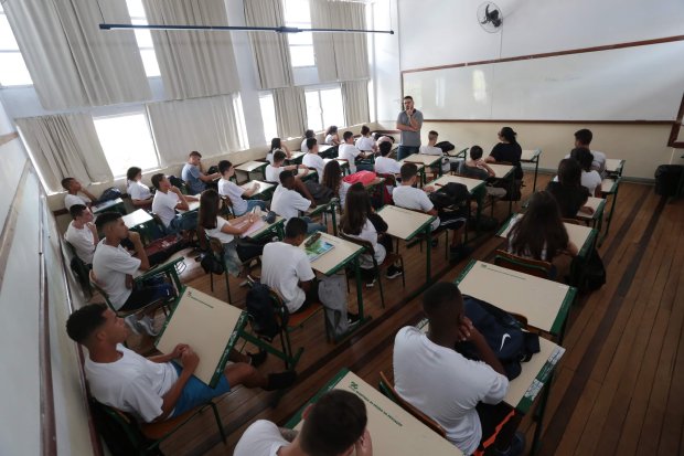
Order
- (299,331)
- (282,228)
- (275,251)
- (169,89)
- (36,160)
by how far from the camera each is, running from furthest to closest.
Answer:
1. (169,89)
2. (36,160)
3. (282,228)
4. (299,331)
5. (275,251)

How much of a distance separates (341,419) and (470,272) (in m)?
1.55

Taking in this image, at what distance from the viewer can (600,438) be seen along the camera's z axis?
202 cm

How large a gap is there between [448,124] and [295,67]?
3702mm

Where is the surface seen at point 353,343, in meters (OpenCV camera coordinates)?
(0.10, 0.99, 2.92)

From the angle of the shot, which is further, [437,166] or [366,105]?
[366,105]

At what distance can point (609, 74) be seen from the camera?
218 inches

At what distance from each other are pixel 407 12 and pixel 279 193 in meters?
6.36

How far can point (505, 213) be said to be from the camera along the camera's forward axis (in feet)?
16.5

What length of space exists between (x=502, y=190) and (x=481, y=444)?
11.8 feet

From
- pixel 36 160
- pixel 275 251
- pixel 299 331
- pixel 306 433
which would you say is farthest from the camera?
pixel 36 160

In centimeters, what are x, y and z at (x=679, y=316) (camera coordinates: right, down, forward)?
(279, 73, 283)

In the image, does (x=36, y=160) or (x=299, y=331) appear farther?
(x=36, y=160)

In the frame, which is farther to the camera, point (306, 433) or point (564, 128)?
point (564, 128)

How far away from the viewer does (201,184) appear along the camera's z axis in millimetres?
6023

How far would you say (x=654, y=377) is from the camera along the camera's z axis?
2352mm

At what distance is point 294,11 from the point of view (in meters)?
7.44

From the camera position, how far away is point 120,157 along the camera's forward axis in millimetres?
5949

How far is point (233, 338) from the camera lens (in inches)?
72.1

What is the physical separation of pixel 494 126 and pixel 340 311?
612cm

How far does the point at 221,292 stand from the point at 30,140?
384cm

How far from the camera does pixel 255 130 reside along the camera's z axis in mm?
7246

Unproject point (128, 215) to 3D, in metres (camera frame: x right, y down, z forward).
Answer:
(-2.88, -0.16, 4.63)
